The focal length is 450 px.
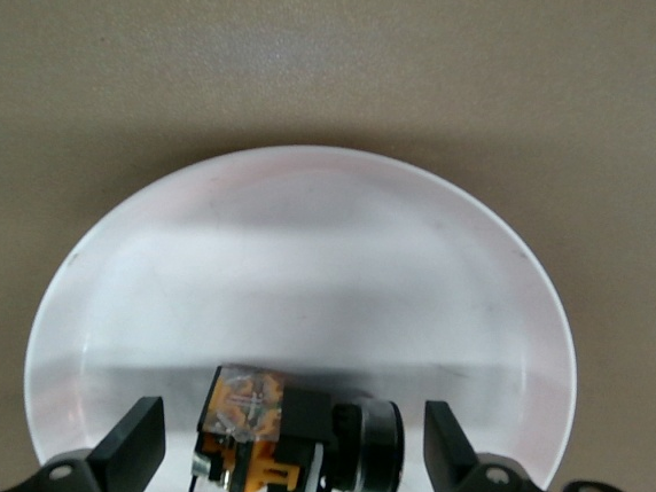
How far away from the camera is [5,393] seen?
0.165m

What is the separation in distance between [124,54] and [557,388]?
180mm

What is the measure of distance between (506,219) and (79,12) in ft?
0.493

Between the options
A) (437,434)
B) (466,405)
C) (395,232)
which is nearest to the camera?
(437,434)

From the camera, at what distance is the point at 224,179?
0.447 ft

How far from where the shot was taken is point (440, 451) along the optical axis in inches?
4.99

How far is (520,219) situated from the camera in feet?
0.503

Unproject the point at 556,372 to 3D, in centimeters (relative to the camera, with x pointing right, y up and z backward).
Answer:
(7.9, -4.4, -15.2)

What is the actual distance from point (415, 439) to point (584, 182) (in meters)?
0.114

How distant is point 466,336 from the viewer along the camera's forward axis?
162mm

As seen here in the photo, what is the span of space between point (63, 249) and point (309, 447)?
0.346ft

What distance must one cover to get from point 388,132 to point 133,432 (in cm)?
12.0

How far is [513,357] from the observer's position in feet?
0.530

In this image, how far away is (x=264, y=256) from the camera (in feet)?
0.499

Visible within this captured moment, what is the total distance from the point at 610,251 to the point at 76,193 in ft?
0.609

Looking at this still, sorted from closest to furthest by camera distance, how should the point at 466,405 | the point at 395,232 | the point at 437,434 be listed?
the point at 437,434 < the point at 395,232 < the point at 466,405

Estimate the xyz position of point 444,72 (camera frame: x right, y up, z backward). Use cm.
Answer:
(3.7, 5.5, -14.0)

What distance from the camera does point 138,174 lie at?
14.5 centimetres

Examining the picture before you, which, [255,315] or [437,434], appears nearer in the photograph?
[437,434]

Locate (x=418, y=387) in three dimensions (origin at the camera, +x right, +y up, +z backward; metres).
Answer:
(0.034, -0.054, -0.168)

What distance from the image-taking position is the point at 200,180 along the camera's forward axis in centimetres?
13.3

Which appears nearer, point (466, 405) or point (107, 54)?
point (107, 54)
